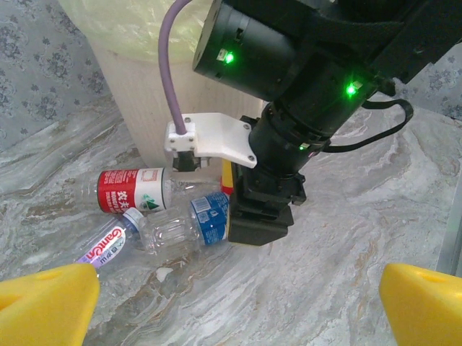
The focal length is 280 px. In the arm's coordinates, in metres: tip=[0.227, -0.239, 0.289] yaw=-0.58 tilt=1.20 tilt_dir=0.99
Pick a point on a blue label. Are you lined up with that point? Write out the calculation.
Blue label: at (211, 208)
Spot straight below the gripper: below the picture
Gap right in the picture ≈ -0.038 m
Gap up in the picture ≈ 0.177 m
Picture right, in the arm's axes = (cos(yaw), sin(yaw)) = (cos(-0.58), sin(-0.58)) = (0.836, -0.548)
Picture up, in the arm's axes = (-sin(yaw), cos(yaw)) = (0.548, 0.836)
Move = gap right * picture right + gap up * picture up = -0.038 * (0.836, -0.548) + 0.177 * (0.548, 0.836) = (0.065, 0.169) m
Target = tip + move = (0.227, -0.239) + (0.065, 0.169) = (0.292, -0.070) m
Length of the move = sqrt(0.065^2 + 0.169^2) = 0.181 m
Lined up (within 0.02 m)? 0.181 >= 0.02, so no
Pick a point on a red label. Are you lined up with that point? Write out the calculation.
Red label: at (116, 184)
Spot straight below the gripper: below the picture
Gap right in the picture ≈ -0.172 m
Gap up in the picture ≈ 0.219 m
Picture right, in the arm's axes = (cos(yaw), sin(yaw)) = (cos(-0.58), sin(-0.58)) = (0.836, -0.548)
Picture up, in the arm's axes = (-sin(yaw), cos(yaw)) = (0.548, 0.836)
Move = gap right * picture right + gap up * picture up = -0.172 * (0.836, -0.548) + 0.219 * (0.548, 0.836) = (-0.024, 0.277) m
Target = tip + move = (0.227, -0.239) + (-0.024, 0.277) = (0.203, 0.038) m
Length of the move = sqrt((-0.024)^2 + 0.277^2) = 0.278 m
Lined up (within 0.02 m)? 0.278 >= 0.02, so no
